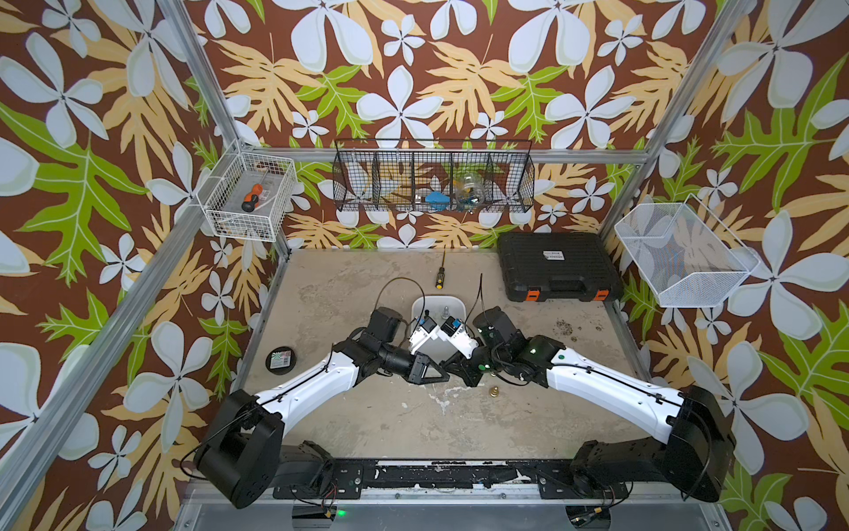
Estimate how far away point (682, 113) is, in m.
0.847
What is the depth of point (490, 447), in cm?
81.0
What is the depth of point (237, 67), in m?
0.791
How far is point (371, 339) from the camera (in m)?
0.669
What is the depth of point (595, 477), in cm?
63.4
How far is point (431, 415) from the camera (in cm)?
85.7
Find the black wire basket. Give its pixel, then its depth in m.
(384, 175), 0.997 m
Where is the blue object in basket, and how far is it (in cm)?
(438, 200), 96.3 cm
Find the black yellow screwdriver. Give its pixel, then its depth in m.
(441, 276), 1.125 m
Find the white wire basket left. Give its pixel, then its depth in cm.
(241, 167), 92.6 cm
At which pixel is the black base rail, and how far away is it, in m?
(552, 479), 0.759 m
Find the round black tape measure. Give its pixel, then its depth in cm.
(281, 360), 93.0 cm
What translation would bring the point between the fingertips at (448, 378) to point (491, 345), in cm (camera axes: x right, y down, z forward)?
7.8, -9.5, -10.7
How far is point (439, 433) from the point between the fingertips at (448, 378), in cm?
19.0
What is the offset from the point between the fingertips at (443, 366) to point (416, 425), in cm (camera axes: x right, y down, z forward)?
-6.7, 17.0, 6.3
